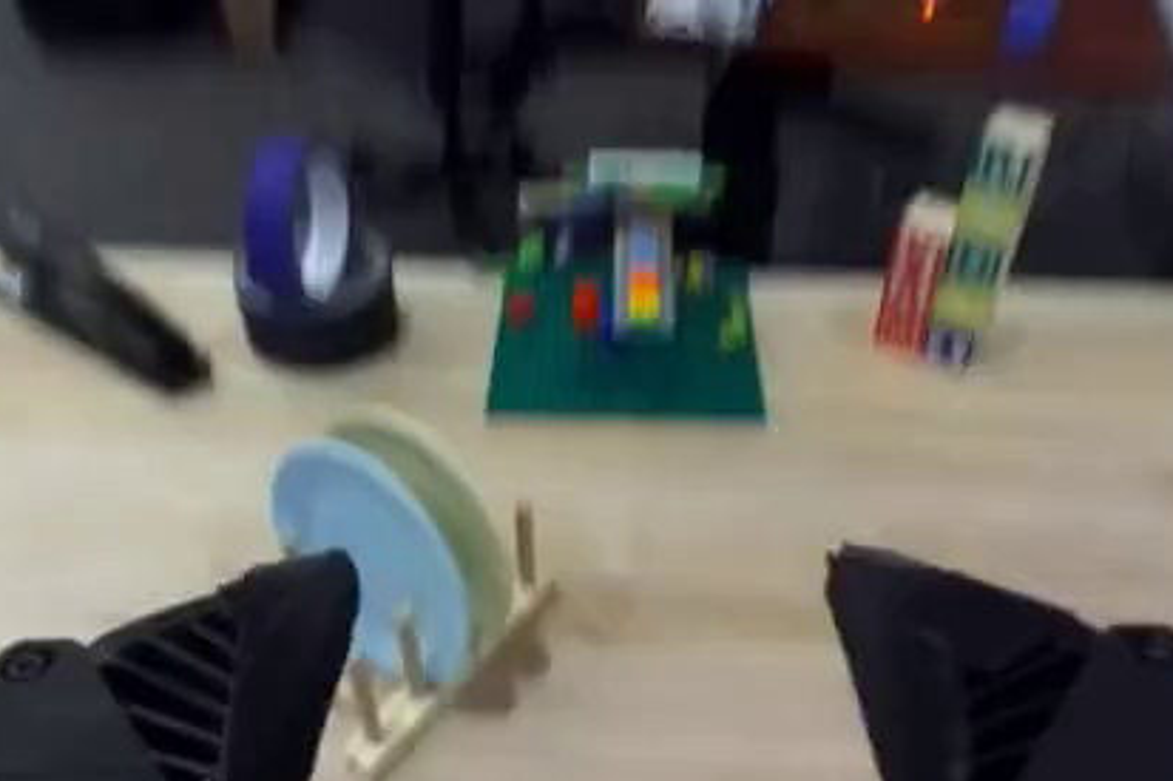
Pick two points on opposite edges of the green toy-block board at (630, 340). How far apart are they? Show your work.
Actual size: about 15.7 cm
Opposite edges: (498, 340), (754, 340)
Size in the image = 754 - 498 = 256 px
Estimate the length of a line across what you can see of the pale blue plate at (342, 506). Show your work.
Actual size: about 11.1 cm
Opposite edges: (303, 444), (451, 680)
Size in the image = sqrt((451 - 303)^2 + (680 - 444)^2) = 279 px
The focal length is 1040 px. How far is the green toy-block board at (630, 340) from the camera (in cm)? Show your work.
Distance = focal length * actual size / size in the image = 1040 * 15.7 / 256 = 63.8 cm
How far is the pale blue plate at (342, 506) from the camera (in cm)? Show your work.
Distance = focal length * actual size / size in the image = 1040 * 11.1 / 279 = 41.4 cm
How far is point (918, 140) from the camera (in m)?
2.51
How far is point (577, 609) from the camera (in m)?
0.49
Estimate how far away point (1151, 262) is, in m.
2.20
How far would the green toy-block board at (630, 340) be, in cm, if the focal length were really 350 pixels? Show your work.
Distance = focal length * actual size / size in the image = 350 * 15.7 / 256 = 21.5 cm
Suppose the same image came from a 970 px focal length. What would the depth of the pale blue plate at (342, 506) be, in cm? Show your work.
Distance = focal length * actual size / size in the image = 970 * 11.1 / 279 = 38.6 cm
